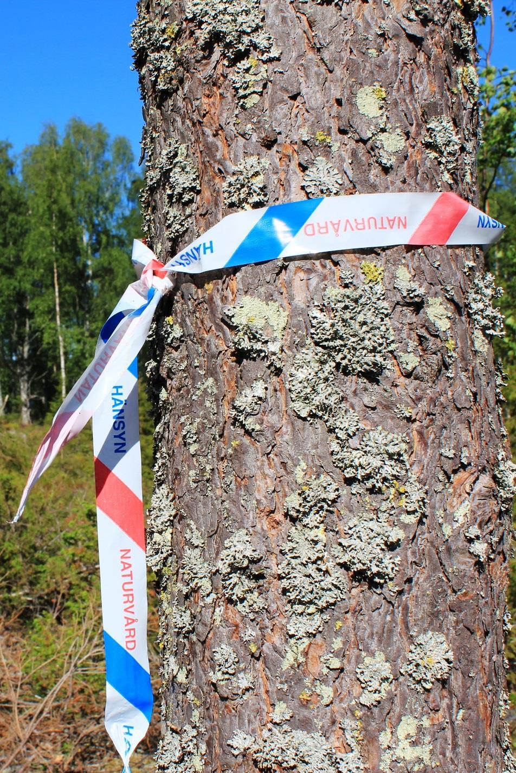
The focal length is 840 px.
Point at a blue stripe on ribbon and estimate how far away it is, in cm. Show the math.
Position in the image: (273, 232)
Opposite edges: (224, 267), (321, 197)
Size in pixels = √((321 - 224)² + (267 - 197)²) = 120 px
Real size ≈ 6.6 cm
Distance from the camera = focal length · real size / size in pixels = 840 · 6.6 / 120 = 46.2 cm
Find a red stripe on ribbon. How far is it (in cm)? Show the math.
Position in the image: (119, 503)
Opposite edges: (94, 459), (144, 548)
Size in pixels = √((144 - 94)² + (548 - 459)²) = 102 px
Real size ≈ 6.8 cm
Distance from the camera = focal length · real size / size in pixels = 840 · 6.8 / 102 = 56.0 cm
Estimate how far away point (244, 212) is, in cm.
47.0
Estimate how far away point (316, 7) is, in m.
0.460
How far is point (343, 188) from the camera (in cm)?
46.3
